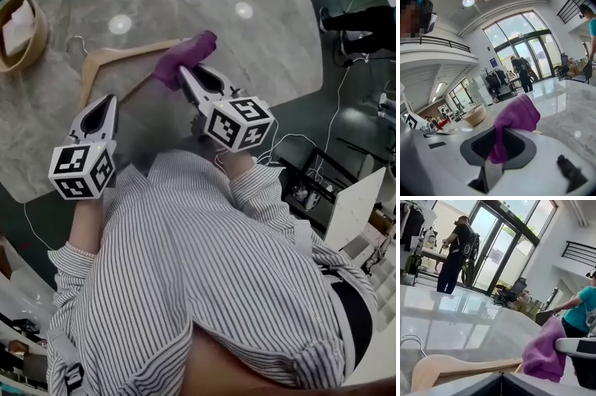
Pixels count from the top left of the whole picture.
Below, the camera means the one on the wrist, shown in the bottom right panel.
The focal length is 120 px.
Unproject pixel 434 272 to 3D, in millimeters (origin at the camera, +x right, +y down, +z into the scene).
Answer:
(-1199, -510, 2117)

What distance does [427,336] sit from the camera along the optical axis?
0.24 meters

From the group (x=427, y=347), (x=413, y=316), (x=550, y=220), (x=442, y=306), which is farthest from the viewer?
(x=550, y=220)

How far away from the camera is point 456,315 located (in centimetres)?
40.3

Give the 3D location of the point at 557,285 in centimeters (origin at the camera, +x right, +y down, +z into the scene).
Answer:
(279.7, -66.2, 531.5)

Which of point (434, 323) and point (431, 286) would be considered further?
point (431, 286)

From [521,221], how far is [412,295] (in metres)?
4.07

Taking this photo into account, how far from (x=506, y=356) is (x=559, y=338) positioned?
0.572 feet

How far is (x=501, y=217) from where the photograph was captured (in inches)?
124.97

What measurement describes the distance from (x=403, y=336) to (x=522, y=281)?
11.499 ft

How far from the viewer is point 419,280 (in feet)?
7.41

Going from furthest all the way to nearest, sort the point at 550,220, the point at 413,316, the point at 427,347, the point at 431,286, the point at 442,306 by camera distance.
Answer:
the point at 550,220, the point at 431,286, the point at 442,306, the point at 413,316, the point at 427,347

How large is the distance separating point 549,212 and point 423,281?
4.85m

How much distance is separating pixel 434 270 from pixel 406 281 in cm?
68.9

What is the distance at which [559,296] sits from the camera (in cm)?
587.4

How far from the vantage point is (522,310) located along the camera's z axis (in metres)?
3.92

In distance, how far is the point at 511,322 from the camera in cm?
61.2

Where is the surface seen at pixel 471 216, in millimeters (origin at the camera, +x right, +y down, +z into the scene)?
(-672, -2138, 2811)

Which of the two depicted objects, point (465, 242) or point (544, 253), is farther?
point (544, 253)

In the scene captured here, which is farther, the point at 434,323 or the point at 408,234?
the point at 408,234

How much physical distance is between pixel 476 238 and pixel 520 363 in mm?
1896

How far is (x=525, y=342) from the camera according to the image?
1.529 feet

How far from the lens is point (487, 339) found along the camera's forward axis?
0.35 meters
